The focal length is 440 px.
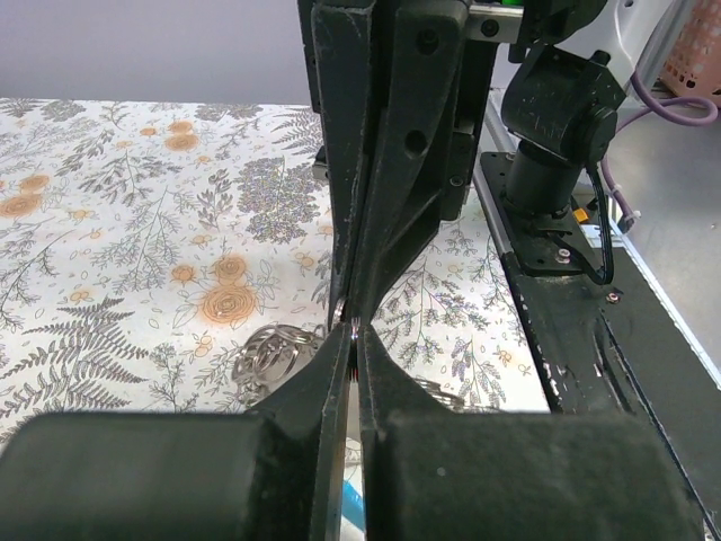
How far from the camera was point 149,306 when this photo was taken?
34.6cm

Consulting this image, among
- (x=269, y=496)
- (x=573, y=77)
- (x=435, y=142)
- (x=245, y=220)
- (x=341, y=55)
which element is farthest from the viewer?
(x=245, y=220)

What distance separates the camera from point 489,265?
15.48 inches

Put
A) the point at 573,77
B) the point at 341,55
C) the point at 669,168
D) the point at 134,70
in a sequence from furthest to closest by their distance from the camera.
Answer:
the point at 134,70 → the point at 669,168 → the point at 573,77 → the point at 341,55

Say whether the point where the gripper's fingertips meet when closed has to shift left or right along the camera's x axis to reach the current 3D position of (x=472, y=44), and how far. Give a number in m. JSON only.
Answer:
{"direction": "right", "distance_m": 0.044}

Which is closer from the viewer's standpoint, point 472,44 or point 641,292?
point 472,44

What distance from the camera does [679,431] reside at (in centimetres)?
28.0

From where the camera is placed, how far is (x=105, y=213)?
0.426m

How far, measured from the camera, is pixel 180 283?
364 mm

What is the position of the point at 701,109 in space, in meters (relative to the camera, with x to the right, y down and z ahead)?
(0.494, -0.243, 0.632)

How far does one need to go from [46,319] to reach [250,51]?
452 mm

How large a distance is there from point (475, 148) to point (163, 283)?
28.4cm

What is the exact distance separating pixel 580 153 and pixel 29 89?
29.32 inches

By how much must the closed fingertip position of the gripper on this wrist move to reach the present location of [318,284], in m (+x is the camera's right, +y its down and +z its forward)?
(-0.034, -0.012, 0.219)

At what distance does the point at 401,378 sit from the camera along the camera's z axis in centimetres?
9.7

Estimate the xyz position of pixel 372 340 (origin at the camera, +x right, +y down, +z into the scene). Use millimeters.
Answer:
(3, 19, 126)

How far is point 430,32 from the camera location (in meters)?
0.138

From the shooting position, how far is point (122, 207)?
434 mm

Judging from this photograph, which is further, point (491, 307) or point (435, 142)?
point (491, 307)

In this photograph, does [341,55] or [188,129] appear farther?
[188,129]

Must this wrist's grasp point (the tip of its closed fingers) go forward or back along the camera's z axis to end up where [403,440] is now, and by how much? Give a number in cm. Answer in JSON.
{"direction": "back", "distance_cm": 11.5}

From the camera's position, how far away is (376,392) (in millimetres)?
88

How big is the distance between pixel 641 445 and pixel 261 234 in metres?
0.400

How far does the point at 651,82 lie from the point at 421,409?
753mm

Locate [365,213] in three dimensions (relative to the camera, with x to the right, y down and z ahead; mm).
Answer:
(1, -23, 164)

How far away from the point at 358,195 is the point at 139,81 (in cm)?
62.0

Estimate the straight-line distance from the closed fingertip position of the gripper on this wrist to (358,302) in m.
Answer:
0.019
